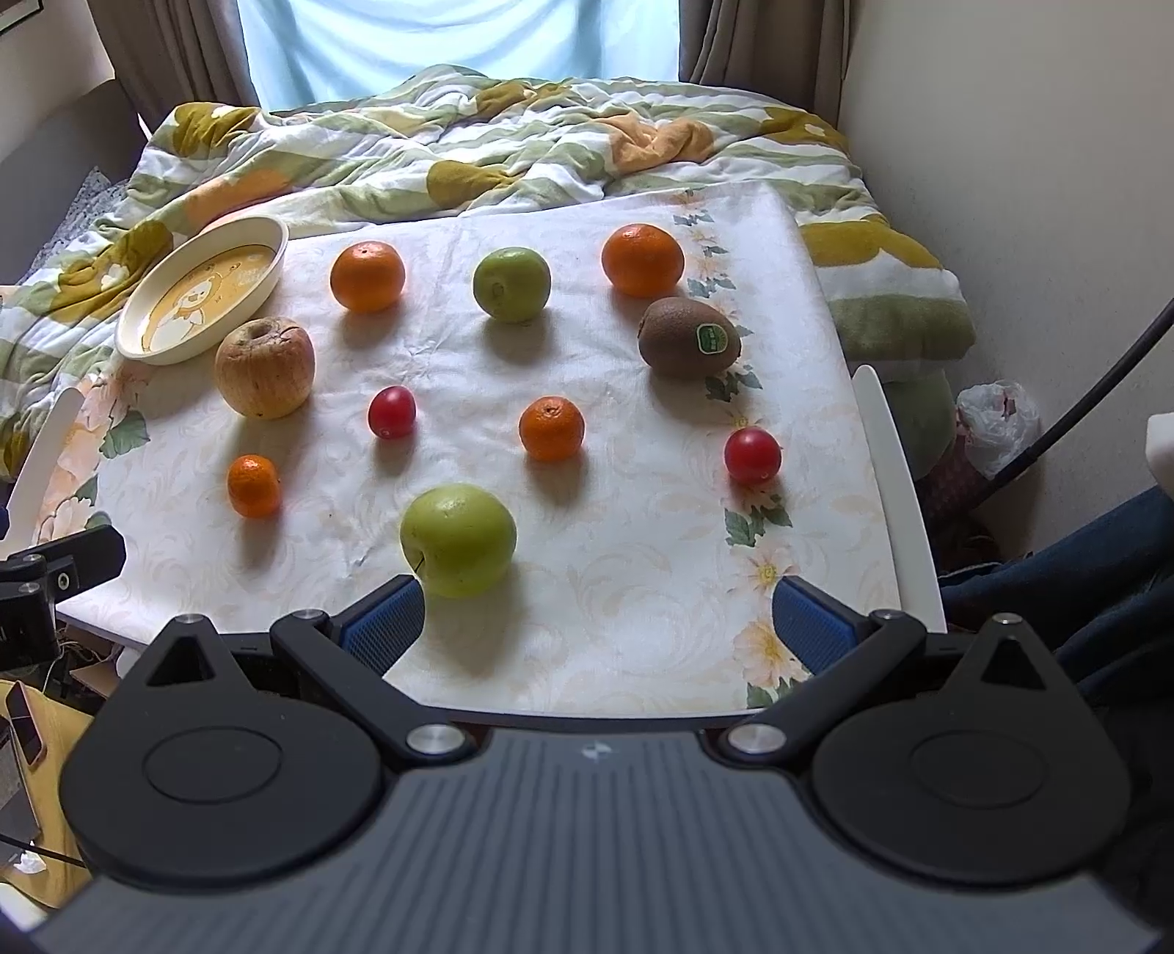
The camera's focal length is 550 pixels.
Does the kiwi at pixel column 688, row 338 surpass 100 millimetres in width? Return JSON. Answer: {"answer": false}
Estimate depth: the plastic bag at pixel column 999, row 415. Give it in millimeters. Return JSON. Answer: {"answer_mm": 629}
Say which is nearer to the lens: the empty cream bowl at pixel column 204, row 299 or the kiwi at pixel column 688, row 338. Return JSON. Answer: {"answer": "kiwi"}
